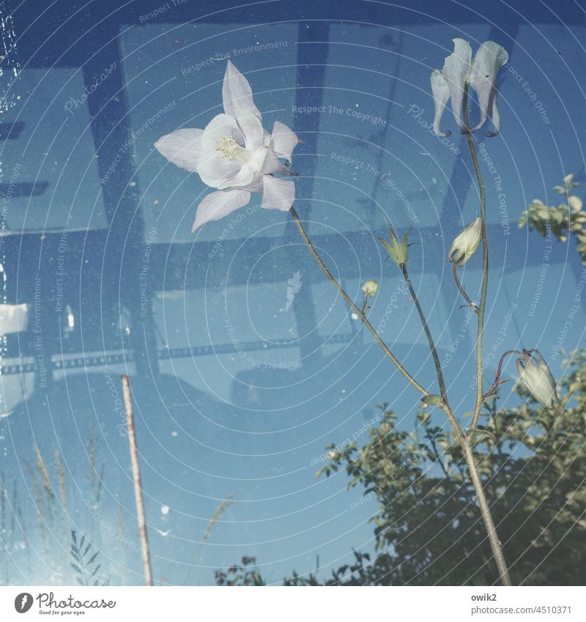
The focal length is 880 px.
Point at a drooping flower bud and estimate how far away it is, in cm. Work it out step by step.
Position in the image: (538, 378)
Endpoints: (523, 350), (553, 409)
Size in the image = sqrt((553 - 523)^2 + (409 - 350)^2) = 66 px
Real size ≈ 2.8 cm
Distance = focal length * real size / size in the image = 880 * 2.8 / 66 = 37.3 cm
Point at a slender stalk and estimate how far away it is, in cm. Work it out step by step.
Position in the image: (478, 353)
Endpoints: (467, 86), (504, 584)
Size in the image = sqrt((504 - 467)^2 + (584 - 86)^2) = 499 px
Real size ≈ 21.2 cm
Distance = focal length * real size / size in the image = 880 * 21.2 / 499 = 37.4 cm
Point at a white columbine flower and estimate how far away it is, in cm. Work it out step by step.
Position in the image: (235, 154)
Endpoints: (228, 61), (263, 206)
Size in the image = sqrt((263 - 228)^2 + (206 - 61)^2) = 149 px
Real size ≈ 6.5 cm
Distance = focal length * real size / size in the image = 880 * 6.5 / 149 = 38.4 cm
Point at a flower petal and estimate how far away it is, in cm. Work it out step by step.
Position in the image: (458, 75)
Endpoints: (459, 39), (460, 129)
Size in the image = sqrt((460 - 459)^2 + (129 - 39)^2) = 90 px
Real size ≈ 3.9 cm
Distance = focal length * real size / size in the image = 880 * 3.9 / 90 = 38.1 cm
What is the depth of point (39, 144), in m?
0.386
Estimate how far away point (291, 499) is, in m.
0.378
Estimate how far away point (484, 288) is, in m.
0.380
